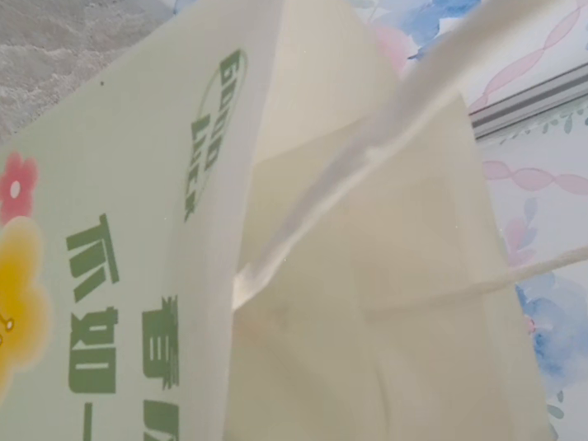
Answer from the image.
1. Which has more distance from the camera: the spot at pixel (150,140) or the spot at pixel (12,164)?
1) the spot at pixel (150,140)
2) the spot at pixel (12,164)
2)
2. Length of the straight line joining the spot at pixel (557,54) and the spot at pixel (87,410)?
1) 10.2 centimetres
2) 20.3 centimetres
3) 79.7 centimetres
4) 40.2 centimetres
3)
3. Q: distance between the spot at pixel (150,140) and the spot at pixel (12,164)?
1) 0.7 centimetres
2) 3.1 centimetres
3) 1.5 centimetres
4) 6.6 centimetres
4)
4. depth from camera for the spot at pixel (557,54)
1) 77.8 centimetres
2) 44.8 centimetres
1)
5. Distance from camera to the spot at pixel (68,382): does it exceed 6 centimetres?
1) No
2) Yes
2)
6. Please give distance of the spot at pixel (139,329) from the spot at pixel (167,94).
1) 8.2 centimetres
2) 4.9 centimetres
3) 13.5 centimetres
2)
